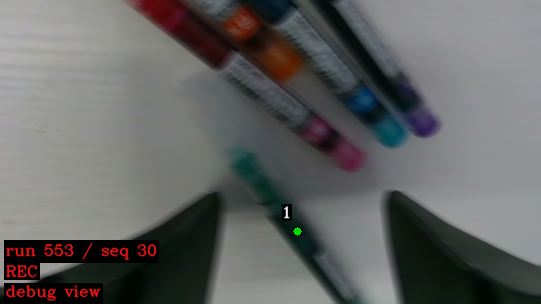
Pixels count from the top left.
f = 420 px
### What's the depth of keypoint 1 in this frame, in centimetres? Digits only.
15.5

